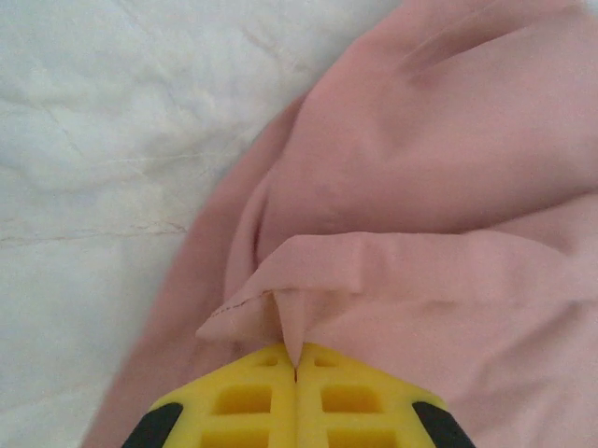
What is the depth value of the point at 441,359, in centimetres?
About 12.5 centimetres.

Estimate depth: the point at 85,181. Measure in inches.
About 4.3 inches.

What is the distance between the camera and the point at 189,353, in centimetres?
About 11.9 centimetres.

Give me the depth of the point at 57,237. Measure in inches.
About 4.3 inches.

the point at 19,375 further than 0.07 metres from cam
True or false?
True.

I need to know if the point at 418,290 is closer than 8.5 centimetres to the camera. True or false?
False.

